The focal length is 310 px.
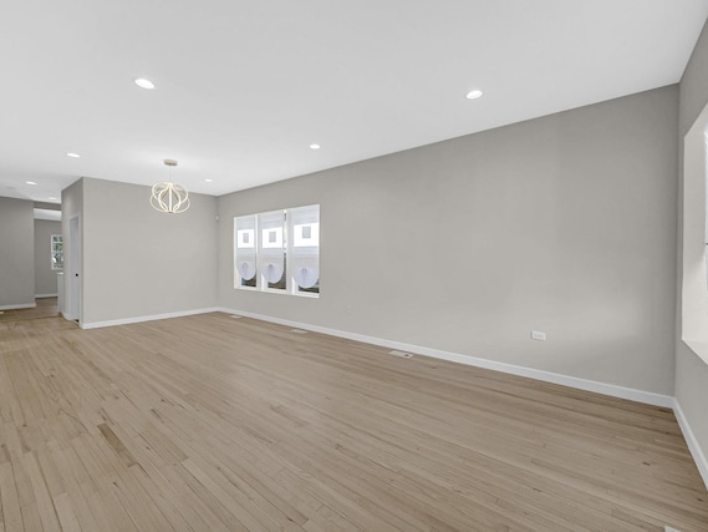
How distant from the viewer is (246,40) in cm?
210

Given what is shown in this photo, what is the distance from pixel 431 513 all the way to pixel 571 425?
61.1 inches

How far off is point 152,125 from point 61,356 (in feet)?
10.5

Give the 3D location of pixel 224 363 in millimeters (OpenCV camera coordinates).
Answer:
(-1596, 1191, 3829)

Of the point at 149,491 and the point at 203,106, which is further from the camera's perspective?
the point at 203,106

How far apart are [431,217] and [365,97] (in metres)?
1.77

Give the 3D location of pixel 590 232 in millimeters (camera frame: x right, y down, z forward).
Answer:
(2257, -322, 3068)

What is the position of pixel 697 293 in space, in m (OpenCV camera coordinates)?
(2.45, 0.20, 2.31)

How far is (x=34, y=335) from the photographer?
505 centimetres

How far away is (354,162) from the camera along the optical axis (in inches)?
195

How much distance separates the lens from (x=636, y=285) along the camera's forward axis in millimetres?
2863

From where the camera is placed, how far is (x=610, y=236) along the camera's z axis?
298cm

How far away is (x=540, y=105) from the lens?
3.06 m

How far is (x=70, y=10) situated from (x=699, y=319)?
4.57m

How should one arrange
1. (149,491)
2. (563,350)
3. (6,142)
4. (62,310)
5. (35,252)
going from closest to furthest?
(149,491) → (563,350) → (6,142) → (62,310) → (35,252)

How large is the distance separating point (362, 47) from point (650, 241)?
2902 mm

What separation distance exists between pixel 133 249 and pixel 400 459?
21.1 ft

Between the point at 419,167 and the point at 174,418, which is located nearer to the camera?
the point at 174,418

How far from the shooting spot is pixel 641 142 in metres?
2.84

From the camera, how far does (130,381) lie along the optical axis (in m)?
3.19

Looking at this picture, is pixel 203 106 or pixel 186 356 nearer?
pixel 203 106

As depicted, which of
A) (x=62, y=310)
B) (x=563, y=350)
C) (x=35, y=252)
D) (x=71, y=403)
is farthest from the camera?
(x=35, y=252)

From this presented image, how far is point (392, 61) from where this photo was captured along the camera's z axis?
2353 millimetres
